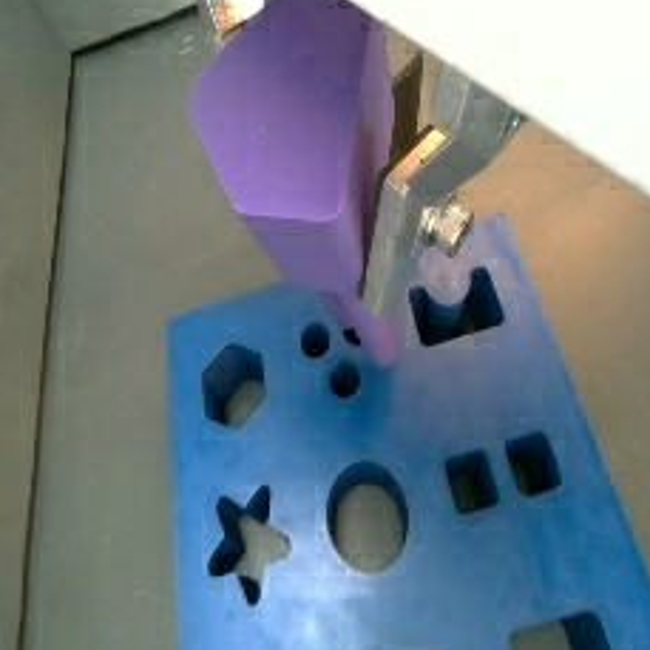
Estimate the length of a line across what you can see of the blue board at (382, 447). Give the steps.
Actual size ≈ 23.1 cm
Opposite edges: (175, 454), (594, 440)
Apparent size = √((594 - 175)² + (454 - 440)²) = 419 px
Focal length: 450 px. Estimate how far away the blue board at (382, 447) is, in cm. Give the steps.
Depth = focal length × actual size / apparent size = 450 × 23.1 / 419 = 24.8 cm
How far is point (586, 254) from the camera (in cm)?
31.8
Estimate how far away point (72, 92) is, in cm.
48.8
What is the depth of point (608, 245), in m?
0.32
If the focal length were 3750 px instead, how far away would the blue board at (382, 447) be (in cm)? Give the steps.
Depth = focal length × actual size / apparent size = 3750 × 23.1 / 419 = 206.7 cm
